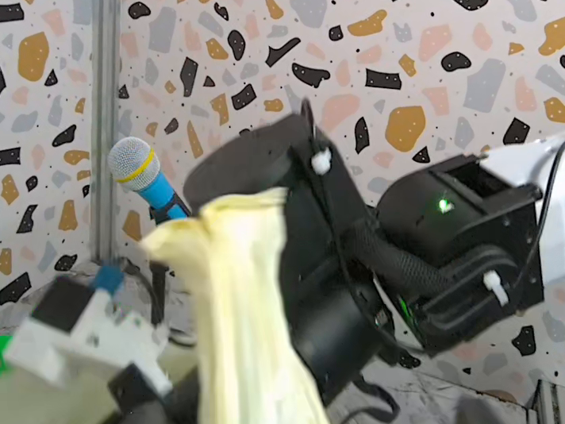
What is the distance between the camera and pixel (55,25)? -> The z-distance from the camera to pixel (55,25) is 77.7 cm.
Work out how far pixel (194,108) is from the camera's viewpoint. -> In camera coordinates, pixel (194,108) has a depth of 86.7 cm.
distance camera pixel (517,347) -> Looking through the camera, pixel (517,347) is about 78.2 cm away.
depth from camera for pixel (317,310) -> The camera is separated from pixel (317,310) by 26.4 cm.
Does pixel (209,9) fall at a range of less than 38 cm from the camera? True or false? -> false
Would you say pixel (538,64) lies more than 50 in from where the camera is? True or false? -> false
